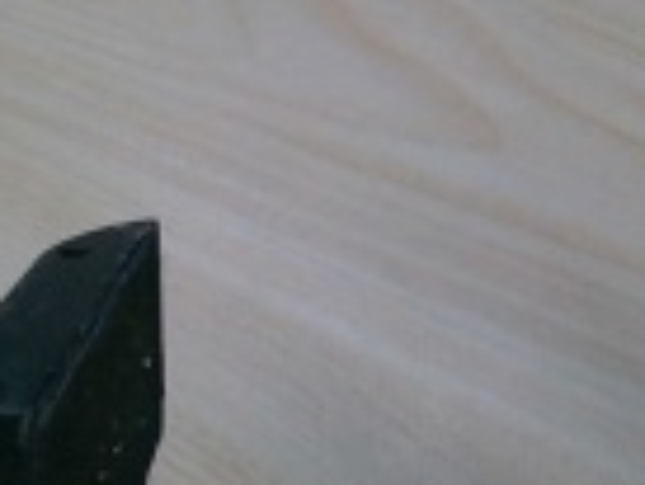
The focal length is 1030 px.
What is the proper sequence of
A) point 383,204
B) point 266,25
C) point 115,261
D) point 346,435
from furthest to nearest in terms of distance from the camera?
point 266,25 → point 383,204 → point 346,435 → point 115,261

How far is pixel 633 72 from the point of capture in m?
0.195

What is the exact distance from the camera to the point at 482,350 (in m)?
0.163

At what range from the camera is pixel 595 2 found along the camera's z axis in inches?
8.16

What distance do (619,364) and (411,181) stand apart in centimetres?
5.0

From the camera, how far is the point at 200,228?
0.608ft

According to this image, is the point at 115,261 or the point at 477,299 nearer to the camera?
the point at 115,261

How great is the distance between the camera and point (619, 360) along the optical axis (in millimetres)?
159

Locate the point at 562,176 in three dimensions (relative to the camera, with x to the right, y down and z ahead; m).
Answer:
(0.043, -0.012, 0.182)

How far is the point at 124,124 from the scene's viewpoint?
0.666 feet

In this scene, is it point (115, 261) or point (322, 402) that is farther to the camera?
point (322, 402)

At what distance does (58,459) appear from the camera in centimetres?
7.1

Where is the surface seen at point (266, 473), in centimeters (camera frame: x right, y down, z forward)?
(-0.8, 3.5, 15.6)

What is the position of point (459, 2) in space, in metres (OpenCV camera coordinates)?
(0.029, -0.050, 0.212)

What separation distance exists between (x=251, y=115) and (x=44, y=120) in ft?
0.139

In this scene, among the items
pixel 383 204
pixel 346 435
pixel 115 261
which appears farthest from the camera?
pixel 383 204

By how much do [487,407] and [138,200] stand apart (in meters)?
0.076

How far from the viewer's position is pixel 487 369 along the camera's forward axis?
0.161 metres

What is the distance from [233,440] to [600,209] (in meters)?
0.074

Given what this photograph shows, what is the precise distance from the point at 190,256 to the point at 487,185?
54 millimetres

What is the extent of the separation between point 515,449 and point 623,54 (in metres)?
0.087

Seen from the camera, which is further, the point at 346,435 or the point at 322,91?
the point at 322,91

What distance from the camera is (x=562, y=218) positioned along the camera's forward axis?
0.580 feet
